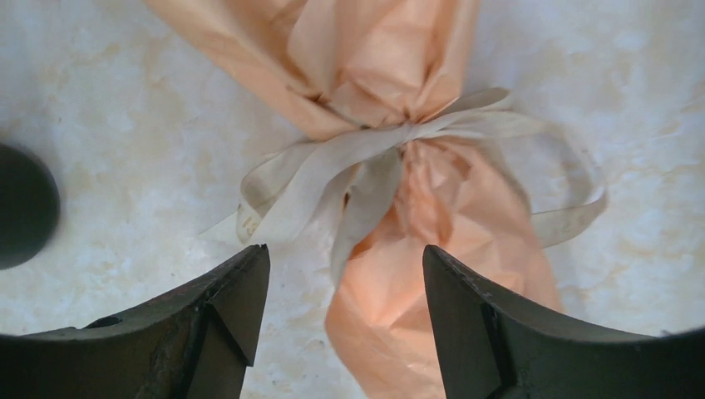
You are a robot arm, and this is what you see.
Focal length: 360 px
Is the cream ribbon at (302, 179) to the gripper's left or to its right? It's left for the cream ribbon at (302, 179).
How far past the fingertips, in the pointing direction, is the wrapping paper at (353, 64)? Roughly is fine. 12cm in the pointing direction.
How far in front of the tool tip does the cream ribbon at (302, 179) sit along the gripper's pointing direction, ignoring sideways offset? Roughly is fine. About 8cm, forward only.
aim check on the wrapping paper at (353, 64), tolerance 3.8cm Yes
